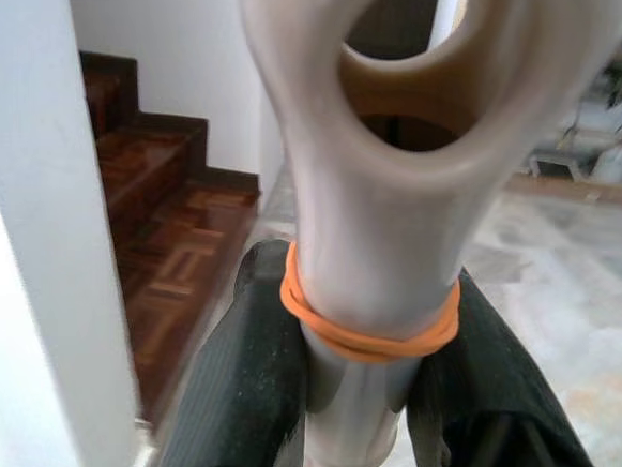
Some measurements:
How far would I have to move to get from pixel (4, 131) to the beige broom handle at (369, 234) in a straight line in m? 0.482
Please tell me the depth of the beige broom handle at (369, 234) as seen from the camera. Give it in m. 0.058
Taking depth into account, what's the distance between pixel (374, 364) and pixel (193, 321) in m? 0.929
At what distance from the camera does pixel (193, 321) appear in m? 0.938
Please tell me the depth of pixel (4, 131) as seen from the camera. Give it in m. 0.421
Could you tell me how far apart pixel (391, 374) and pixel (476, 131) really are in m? 0.037
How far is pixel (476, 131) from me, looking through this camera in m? 0.056
